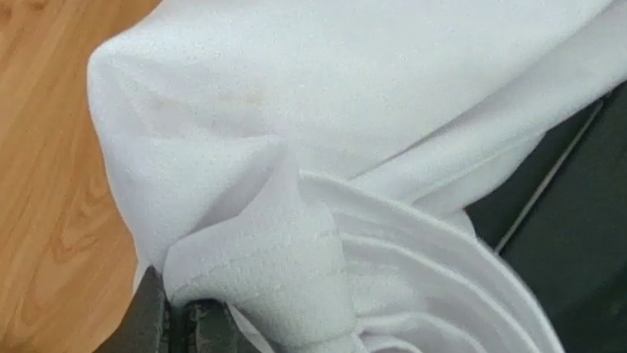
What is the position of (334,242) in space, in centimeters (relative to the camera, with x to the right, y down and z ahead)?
(0.3, 1.1, 13.3)

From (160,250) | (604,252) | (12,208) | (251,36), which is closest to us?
(160,250)

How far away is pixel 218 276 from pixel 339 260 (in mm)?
23

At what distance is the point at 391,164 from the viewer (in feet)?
0.547

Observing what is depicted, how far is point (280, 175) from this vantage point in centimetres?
13.5

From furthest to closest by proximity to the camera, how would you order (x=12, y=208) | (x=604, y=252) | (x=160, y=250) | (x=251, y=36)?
(x=12, y=208) > (x=604, y=252) > (x=251, y=36) > (x=160, y=250)

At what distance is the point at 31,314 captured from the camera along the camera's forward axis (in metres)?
0.422

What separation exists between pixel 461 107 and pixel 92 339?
314mm

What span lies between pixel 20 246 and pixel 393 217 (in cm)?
32.7

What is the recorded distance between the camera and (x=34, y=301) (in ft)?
1.383

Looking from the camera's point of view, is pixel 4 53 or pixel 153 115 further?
pixel 4 53

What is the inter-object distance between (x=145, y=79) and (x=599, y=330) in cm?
31.6

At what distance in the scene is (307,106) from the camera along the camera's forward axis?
6.23 inches

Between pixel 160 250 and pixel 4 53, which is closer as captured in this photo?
pixel 160 250

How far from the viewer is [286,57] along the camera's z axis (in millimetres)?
159

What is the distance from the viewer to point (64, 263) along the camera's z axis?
0.420m

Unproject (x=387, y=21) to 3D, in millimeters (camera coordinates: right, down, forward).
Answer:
(15, -34, 169)

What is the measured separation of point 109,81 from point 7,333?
0.334 m

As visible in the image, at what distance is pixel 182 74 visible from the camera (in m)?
0.149

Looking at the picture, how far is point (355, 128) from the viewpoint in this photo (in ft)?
0.532

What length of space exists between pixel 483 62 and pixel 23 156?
12.66 inches

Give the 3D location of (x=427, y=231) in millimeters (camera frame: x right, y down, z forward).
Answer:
(22, 11, 158)
